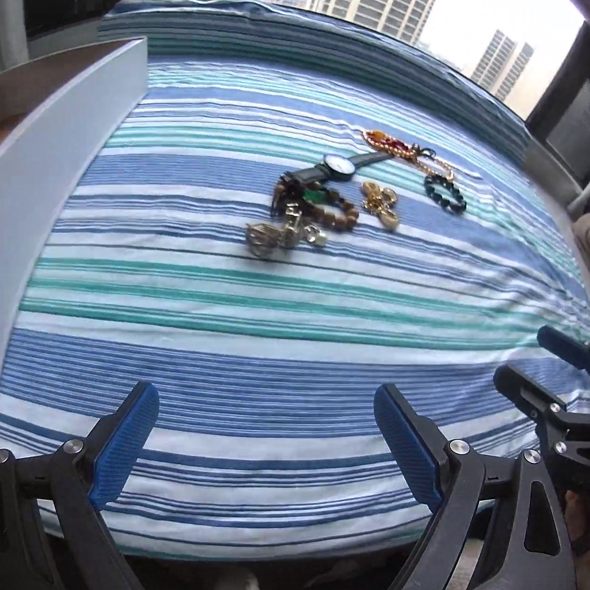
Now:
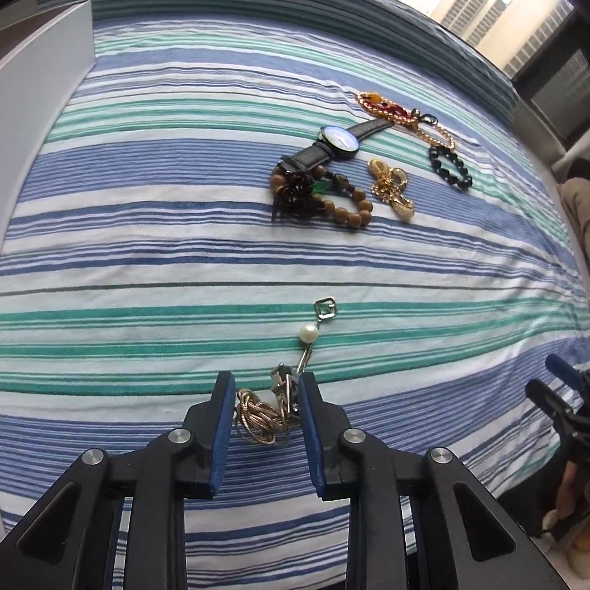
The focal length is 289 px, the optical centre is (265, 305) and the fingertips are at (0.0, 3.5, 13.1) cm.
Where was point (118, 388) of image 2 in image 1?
[130, 317]
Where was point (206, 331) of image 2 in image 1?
[208, 285]
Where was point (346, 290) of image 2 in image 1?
[328, 273]
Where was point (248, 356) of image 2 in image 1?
[238, 308]
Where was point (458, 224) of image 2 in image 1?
[445, 238]
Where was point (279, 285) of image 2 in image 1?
[271, 261]
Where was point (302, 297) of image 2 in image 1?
[290, 273]
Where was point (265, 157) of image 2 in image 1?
[273, 174]
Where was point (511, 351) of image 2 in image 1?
[500, 355]
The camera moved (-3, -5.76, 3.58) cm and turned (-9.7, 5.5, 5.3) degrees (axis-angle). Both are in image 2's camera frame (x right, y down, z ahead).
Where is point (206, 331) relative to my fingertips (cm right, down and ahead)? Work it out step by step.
Match in image 1: (208, 285)
Lens distortion: small
Without the rotation = (208, 285) rotated by (9.7, -5.5, -5.3) degrees = (173, 241)
Shift in y = 241 - 331 = -90 px
Pixels from centre = 241 - 305 = -64 px
Depth = (focal length * move down - pixels from centre * move ahead) / shift = (289 * (-5.76) - (-64) * 3.58) / (-90) = (-1664.64 - (-229.12)) / (-90) = -1435.52 / (-90) = 16.0 cm
Right of the camera = (x - centre x) * depth / focal length = (206 - 265) * 16.0 / 289 = -3.3 cm
Down from the camera = (y - centre y) * depth / focal length = (331 - 305) * 16.0 / 289 = 1.4 cm
From the fingertips = (right, down, depth) - fingertips = (-3.3, 1.4, 16.0) - (0.0, 3.5, 13.1) = (-3.3, -2.1, 2.9) cm
Between the fingers? no
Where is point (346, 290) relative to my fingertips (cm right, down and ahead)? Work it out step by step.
Match in image 1: (328, 273)
Lens distortion: small
Without the rotation = (328, 273) rotated by (9.7, -5.5, -5.3) degrees = (296, 218)
Shift in y = 218 - 290 = -72 px
Pixels from centre = 218 - 305 = -87 px
Depth = (focal length * move down - pixels from centre * move ahead) / shift = (289 * (-5.76) - (-87) * 3.58) / (-72) = (-1664.64 - (-311.46)) / (-72) = -1353.18 / (-72) = 18.8 cm
Right of the camera = (x - centre x) * depth / focal length = (346 - 265) * 18.8 / 289 = 5.3 cm
Down from the camera = (y - centre y) * depth / focal length = (290 - 305) * 18.8 / 289 = -1.0 cm
From the fingertips = (right, down, depth) - fingertips = (5.3, -1.0, 18.8) - (0.0, 3.5, 13.1) = (5.3, -4.5, 5.7) cm
Between the fingers? no
